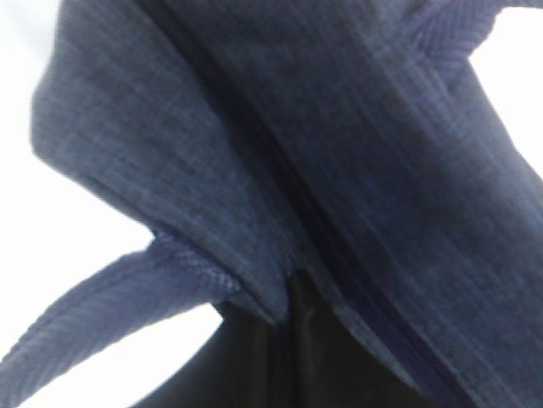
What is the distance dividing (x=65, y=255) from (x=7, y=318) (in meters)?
0.056

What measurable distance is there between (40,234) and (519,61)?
31.3cm

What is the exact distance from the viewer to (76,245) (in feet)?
0.848

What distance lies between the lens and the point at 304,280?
0.109 m

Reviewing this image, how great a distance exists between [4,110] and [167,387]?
229mm

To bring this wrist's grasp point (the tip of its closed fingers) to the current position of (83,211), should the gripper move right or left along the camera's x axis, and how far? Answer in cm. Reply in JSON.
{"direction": "left", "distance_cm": 11.6}

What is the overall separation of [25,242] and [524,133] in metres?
0.323

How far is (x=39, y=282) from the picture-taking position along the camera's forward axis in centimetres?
26.1

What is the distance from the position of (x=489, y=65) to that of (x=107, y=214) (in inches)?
9.85

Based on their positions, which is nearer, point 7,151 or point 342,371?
point 342,371

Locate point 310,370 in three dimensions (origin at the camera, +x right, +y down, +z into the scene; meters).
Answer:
(0.007, 0.031, 0.071)

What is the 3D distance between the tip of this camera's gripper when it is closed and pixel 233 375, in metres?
0.052

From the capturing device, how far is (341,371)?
7.1 centimetres

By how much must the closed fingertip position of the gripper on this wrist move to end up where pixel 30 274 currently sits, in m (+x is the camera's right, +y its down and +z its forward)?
(-0.151, 0.020, 0.139)

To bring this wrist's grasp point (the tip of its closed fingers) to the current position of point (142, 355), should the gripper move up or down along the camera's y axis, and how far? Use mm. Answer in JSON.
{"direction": "down", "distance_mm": 78}

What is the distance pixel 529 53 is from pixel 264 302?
25.8cm

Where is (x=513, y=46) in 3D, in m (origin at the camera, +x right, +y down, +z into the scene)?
(0.149, -0.088, 0.259)

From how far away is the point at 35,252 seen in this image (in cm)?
25.6

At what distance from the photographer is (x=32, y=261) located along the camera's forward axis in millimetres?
257

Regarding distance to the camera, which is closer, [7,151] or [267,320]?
[267,320]

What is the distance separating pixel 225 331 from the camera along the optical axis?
0.277 feet

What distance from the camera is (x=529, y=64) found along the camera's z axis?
0.869 feet

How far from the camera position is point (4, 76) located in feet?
0.763

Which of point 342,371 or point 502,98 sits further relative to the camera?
point 502,98

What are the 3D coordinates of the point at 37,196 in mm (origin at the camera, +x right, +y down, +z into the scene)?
(-138, 4, 249)
